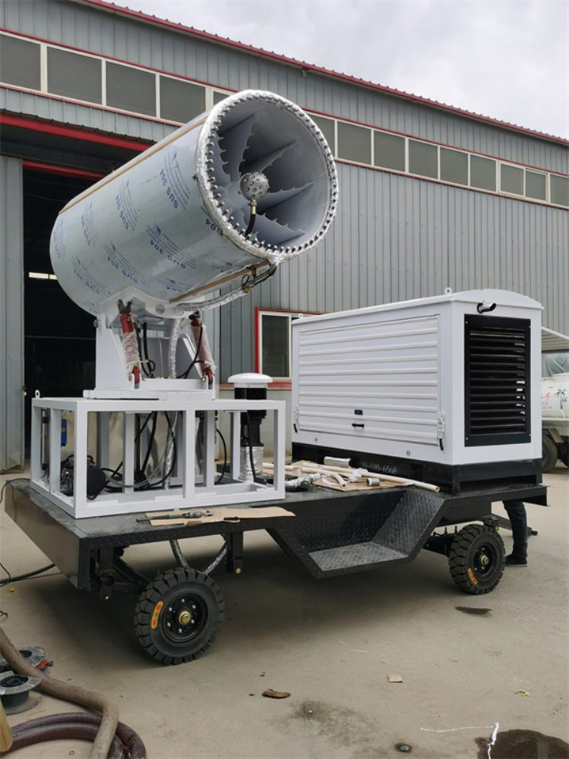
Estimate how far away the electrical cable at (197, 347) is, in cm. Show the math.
Edges: (201, 323), (181, 378)
Real span ~ 40.4 cm
Apparent span = sqrt((201 - 181)**2 + (378 - 323)**2) = 59 px
Focal length ~ 640 px
Depth = focal length * real span / apparent span = 640 * 40.4 / 59 = 438.2 cm
